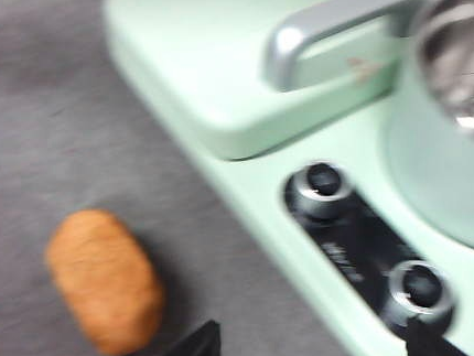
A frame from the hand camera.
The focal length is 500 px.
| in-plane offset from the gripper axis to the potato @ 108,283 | left 11.4 cm, then down 6.4 cm |
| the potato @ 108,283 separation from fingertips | 19.4 cm |
